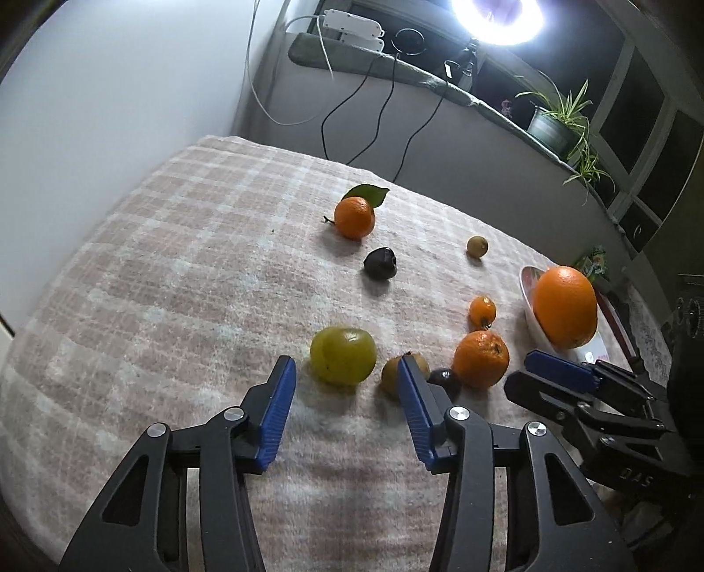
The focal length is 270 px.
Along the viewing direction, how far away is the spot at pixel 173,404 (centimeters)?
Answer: 10.2 centimeters.
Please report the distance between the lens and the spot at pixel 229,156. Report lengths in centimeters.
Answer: I'd say 27.2 centimeters.
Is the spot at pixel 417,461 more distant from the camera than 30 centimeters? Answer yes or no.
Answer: no
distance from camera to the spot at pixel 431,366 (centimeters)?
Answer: 17.0 centimeters or so.
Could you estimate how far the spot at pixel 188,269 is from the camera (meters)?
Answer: About 0.155 meters.
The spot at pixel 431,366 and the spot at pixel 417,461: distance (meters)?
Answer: Just about 0.066 meters.
